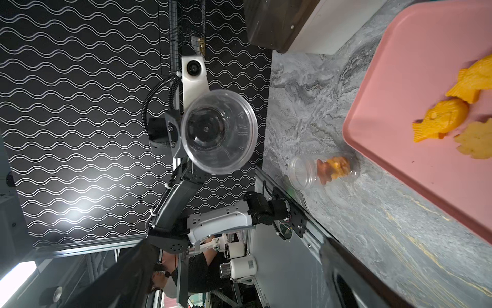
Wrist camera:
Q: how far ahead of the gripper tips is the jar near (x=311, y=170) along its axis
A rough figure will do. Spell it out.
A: Eight inches.
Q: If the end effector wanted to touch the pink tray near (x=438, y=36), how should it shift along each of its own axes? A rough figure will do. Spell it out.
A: Eleven inches right, then four inches up, then eight inches forward.
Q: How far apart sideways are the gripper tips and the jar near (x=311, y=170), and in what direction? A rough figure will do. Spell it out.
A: Five inches right.
